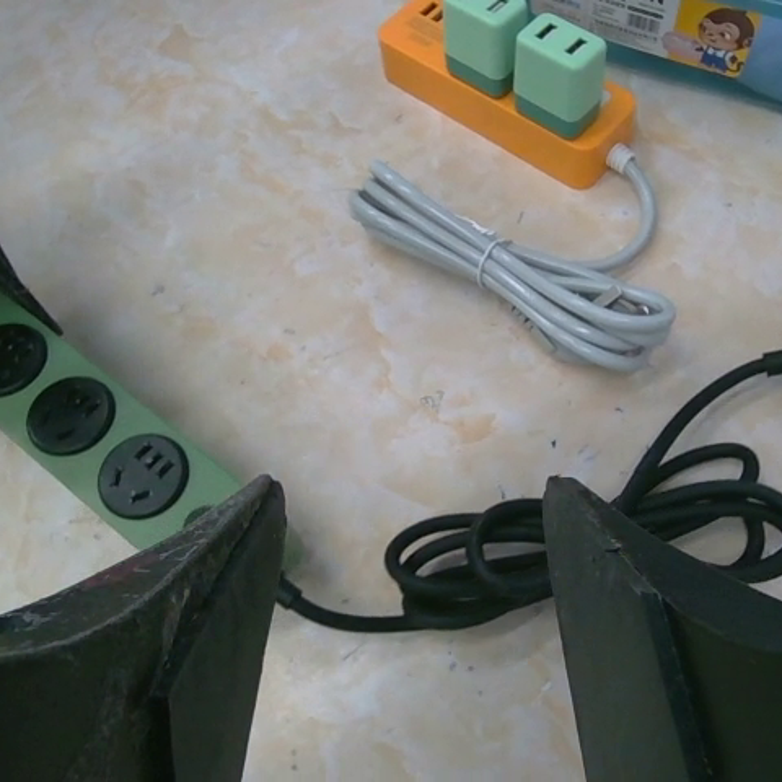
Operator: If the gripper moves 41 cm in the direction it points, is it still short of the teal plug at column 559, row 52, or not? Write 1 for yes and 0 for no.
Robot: 0
